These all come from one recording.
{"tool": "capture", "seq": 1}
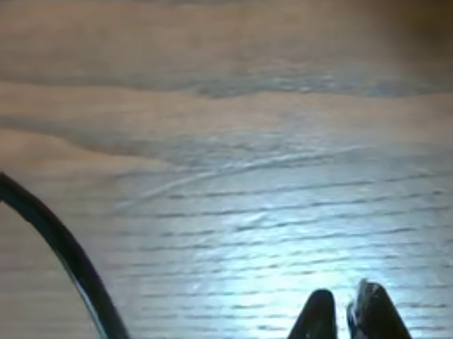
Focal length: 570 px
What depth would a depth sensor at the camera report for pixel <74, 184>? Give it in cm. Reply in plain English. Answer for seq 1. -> Seen from the camera, pixel <74, 184> lies at a depth of 19 cm.
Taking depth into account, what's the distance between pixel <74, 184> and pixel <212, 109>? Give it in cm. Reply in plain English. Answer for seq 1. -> A string stretched from pixel <74, 184> to pixel <212, 109> would measure 5 cm.
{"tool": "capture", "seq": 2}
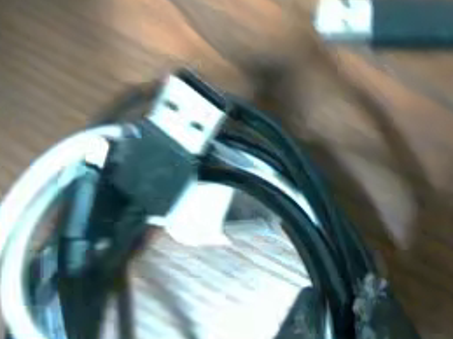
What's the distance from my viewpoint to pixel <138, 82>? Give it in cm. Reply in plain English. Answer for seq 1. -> Seen from the camera, pixel <138, 82> lies at a depth of 17 cm.
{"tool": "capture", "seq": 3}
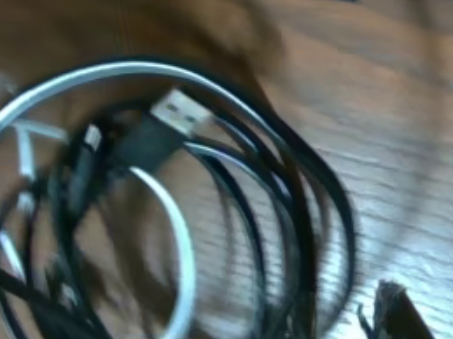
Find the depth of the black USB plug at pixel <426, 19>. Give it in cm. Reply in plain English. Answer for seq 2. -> The black USB plug at pixel <426, 19> sits 13 cm from the camera.
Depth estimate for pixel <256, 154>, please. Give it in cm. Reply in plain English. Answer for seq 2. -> The depth of pixel <256, 154> is 13 cm.
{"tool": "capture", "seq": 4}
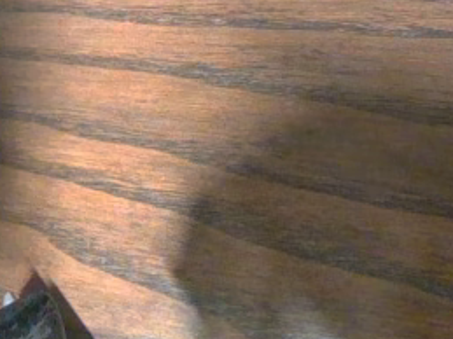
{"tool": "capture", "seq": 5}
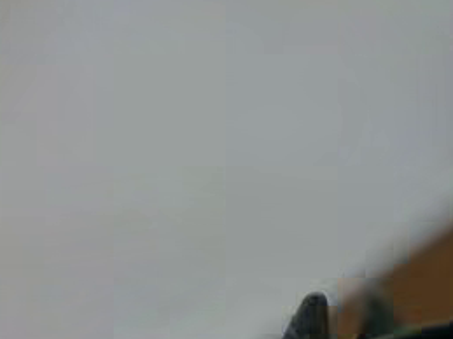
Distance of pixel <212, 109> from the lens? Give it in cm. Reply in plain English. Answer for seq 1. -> The z-distance from the camera to pixel <212, 109> is 16 cm.
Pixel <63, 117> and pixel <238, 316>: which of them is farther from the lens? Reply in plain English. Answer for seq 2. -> Between pixel <63, 117> and pixel <238, 316>, the more distant from the lens is pixel <63, 117>.
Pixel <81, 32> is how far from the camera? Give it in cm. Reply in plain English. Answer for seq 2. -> As far as I can tell, pixel <81, 32> is 16 cm from the camera.
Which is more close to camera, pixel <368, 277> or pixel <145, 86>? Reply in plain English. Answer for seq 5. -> Of pixel <368, 277> and pixel <145, 86>, the shallower in depth is pixel <145, 86>.
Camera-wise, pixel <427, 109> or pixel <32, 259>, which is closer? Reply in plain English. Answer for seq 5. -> Between pixel <427, 109> and pixel <32, 259>, the one that comes first in depth is pixel <427, 109>.
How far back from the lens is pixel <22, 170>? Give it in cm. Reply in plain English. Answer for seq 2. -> The distance between the lens and pixel <22, 170> is 16 cm.
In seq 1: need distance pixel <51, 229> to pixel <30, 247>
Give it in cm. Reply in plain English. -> The vector from pixel <51, 229> to pixel <30, 247> has a length of 1 cm.
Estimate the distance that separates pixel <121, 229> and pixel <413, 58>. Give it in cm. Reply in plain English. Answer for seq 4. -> The distance from pixel <121, 229> to pixel <413, 58> is 8 cm.
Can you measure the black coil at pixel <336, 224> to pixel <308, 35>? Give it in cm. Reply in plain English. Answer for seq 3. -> The distance of the black coil at pixel <336, 224> from pixel <308, 35> is about 6 cm.
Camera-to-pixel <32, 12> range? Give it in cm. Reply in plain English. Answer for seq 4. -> Relative to the camera, pixel <32, 12> sits at a depth of 16 cm.
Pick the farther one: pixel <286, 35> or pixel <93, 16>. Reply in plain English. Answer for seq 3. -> Between pixel <93, 16> and pixel <286, 35>, the one that lies farther from the camera is pixel <93, 16>.
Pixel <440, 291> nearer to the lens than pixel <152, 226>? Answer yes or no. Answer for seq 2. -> Yes
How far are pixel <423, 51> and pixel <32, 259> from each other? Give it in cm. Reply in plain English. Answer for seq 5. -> The 3D distance between pixel <423, 51> and pixel <32, 259> comes to 34 cm.
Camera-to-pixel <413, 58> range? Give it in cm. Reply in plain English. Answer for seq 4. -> Pixel <413, 58> sits 11 cm from the camera.
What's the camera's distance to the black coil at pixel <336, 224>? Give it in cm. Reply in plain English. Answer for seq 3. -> The camera sees the black coil at pixel <336, 224> at a depth of 17 cm.
